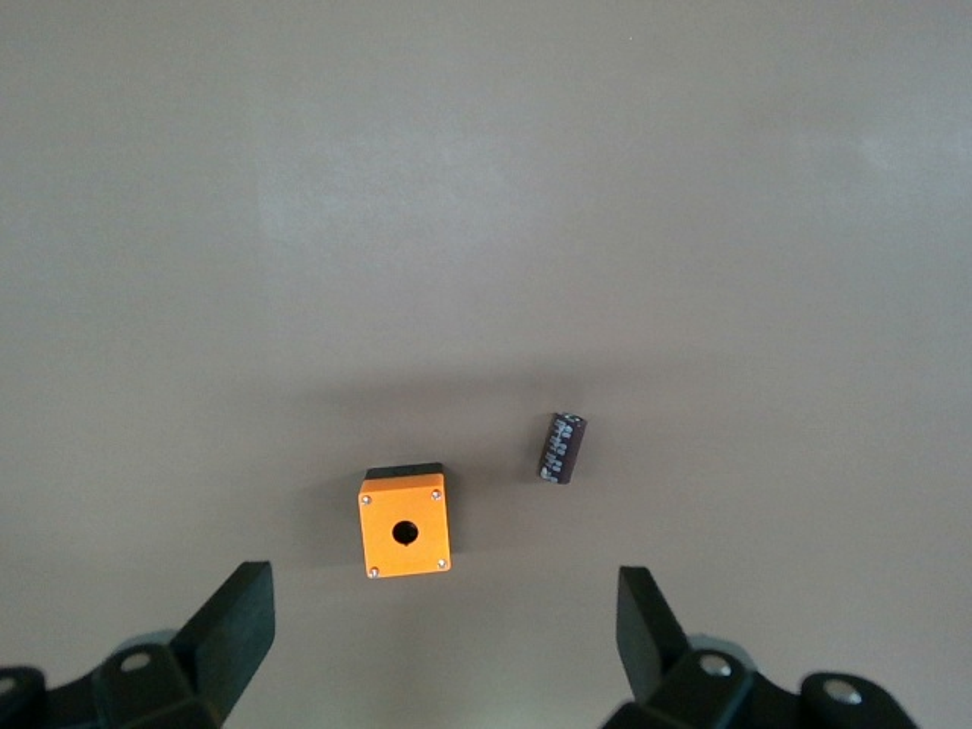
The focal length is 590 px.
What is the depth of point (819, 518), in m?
0.599
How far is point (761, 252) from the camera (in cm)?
54.8
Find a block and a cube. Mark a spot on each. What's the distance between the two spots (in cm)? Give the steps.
Block: pixel (562, 450), depth ~ 53.7 cm
Cube: pixel (406, 526), depth ~ 51.0 cm
Difference in the image plane ~ 15.2 cm
Depth difference = 53.7 - 51.0 = 2.7 cm
Total distance = sqrt(difference in the image plane**2 + depth difference**2) = sqrt(15.2**2 + 2.7**2) = 15.4 cm
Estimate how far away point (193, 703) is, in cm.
8.9
